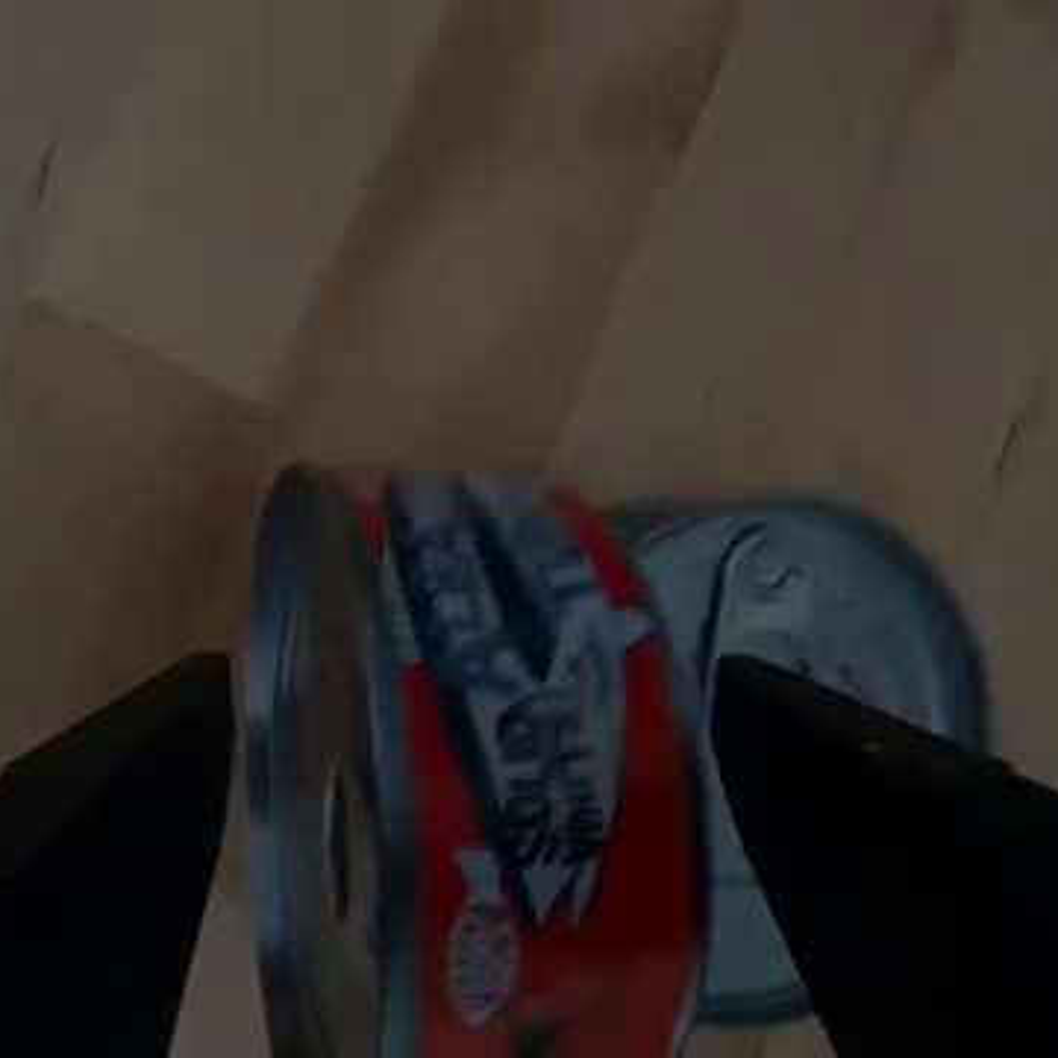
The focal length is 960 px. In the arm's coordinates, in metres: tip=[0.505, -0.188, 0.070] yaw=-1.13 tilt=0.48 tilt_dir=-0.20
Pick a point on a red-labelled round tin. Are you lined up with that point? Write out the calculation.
Red-labelled round tin: pixel (477, 780)
Going straight down, the gripper lands at: (485, 703)
Offset right in the image ≈ -0.009 m
Offset up in the image ≈ -0.003 m
Image right, in the arm's axes = (cos(yaw), sin(yaw)) = (cos(-1.13), sin(-1.13)) = (0.427, -0.904)
Image up, in the arm's axes = (-sin(yaw), cos(yaw)) = (0.904, 0.427)
Move = offset right × image right + offset up × image up = -0.009 × (0.427, -0.904) + (-0.003) × (0.904, 0.427) = (-0.007, 0.007) m
Target = tip + move = (0.505, -0.188) + (-0.007, 0.007) = (0.498, -0.181) m
Distance to move = √((-0.007)² + 0.007²) = 0.010 m
Lined up (within 0.02 m)? 0.010 < 0.02, so yes
